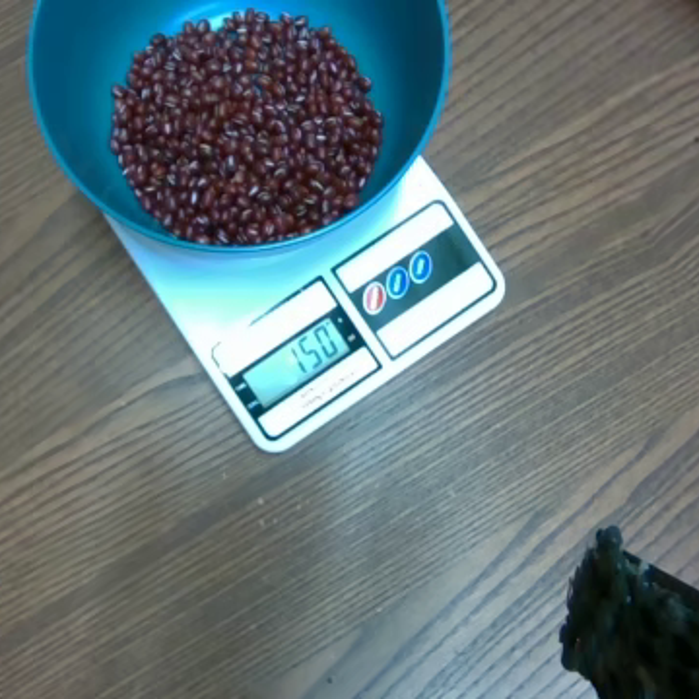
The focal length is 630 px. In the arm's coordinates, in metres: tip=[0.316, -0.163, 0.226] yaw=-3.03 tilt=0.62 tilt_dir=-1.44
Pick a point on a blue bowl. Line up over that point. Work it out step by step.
Blue bowl: at (90, 32)
Going straight down, the gripper lands at: (286, 492)
Offset right in the picture ≈ -0.089 m
Offset up in the picture ≈ 0.203 m
Picture right, in the arm's axes = (cos(yaw), sin(yaw)) = (cos(-3.03), sin(-3.03)) = (-0.994, -0.111)
Picture up, in the arm's axes = (-sin(yaw), cos(yaw)) = (0.111, -0.994)
Move = offset right * picture right + offset up * picture up = -0.089 * (-0.994, -0.111) + 0.203 * (0.111, -0.994) = (0.111, -0.192) m
Target = tip + move = (0.316, -0.163) + (0.111, -0.192) = (0.427, -0.355) m
Distance to move = sqrt(0.111^2 + (-0.192)^2) = 0.222 m
Lined up already (within 0.02 m)? 0.222 >= 0.02, so no
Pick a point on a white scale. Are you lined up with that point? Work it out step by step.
White scale: at (309, 319)
Going straight down, the gripper lands at: (286, 492)
Offset right in the picture ≈ 0.011 m
Offset up in the picture ≈ 0.086 m
Picture right, in the arm's axes = (cos(yaw), sin(yaw)) = (cos(-3.03), sin(-3.03)) = (-0.994, -0.111)
Picture up, in the arm's axes = (-sin(yaw), cos(yaw)) = (0.111, -0.994)
Move = offset right * picture right + offset up * picture up = 0.011 * (-0.994, -0.111) + 0.086 * (0.111, -0.994) = (-0.001, -0.087) m
Target = tip + move = (0.316, -0.163) + (-0.001, -0.087) = (0.315, -0.250) m
Distance to move = sqrt((-0.001)^2 + (-0.087)^2) = 0.087 m
Lined up (within 0.02 m)? 0.087 >= 0.02, so no
